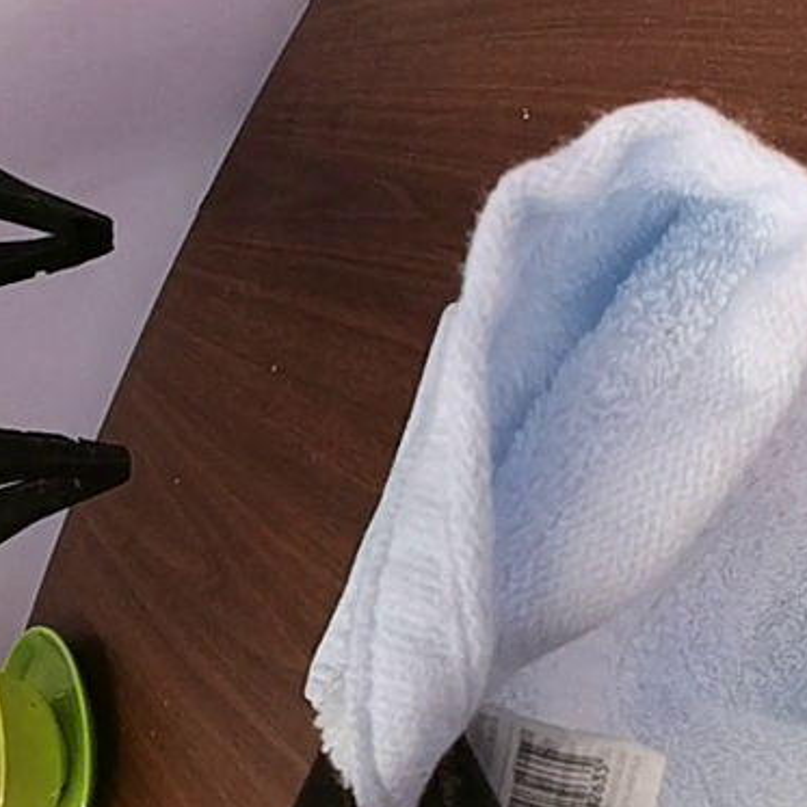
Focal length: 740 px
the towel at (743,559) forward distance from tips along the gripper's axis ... 7.3 centimetres.
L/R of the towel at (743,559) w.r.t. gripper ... Right.
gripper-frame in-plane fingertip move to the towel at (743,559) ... Right 9.1 centimetres, down 2.9 centimetres.
